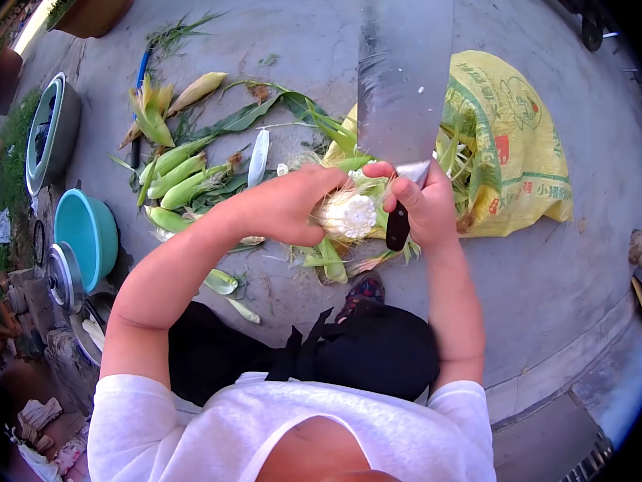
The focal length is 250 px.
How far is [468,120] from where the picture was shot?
1.253 feet

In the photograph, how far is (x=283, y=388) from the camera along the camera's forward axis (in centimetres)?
24.1

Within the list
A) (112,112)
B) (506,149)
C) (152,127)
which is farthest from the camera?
(112,112)

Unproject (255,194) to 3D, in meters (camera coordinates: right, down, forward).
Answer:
(-0.066, -0.047, 0.238)

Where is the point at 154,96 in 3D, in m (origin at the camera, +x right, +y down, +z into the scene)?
(-0.461, -0.416, 0.485)

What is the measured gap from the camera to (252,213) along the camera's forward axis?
23.3cm

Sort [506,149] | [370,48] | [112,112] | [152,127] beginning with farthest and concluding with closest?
[112,112] → [152,127] → [506,149] → [370,48]

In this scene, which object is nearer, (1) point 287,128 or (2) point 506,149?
(2) point 506,149

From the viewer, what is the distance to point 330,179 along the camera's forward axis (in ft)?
0.797

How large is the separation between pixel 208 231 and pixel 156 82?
2.525 feet

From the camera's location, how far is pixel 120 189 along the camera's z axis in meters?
0.638

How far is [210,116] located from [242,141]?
0.453 feet

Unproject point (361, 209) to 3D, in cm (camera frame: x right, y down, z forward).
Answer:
(3.8, -2.9, 22.6)

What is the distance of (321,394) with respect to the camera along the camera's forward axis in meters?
0.233

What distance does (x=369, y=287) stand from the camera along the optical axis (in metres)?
0.604

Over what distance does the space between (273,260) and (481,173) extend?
0.538 meters

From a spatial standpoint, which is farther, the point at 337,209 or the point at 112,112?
the point at 112,112

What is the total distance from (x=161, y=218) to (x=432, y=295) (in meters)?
0.677

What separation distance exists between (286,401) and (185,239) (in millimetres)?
211

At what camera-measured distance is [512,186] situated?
1.391 ft

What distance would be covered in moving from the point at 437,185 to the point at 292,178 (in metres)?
0.151

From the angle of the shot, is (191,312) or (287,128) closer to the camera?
(191,312)

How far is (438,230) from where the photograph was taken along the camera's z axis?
23.7 cm
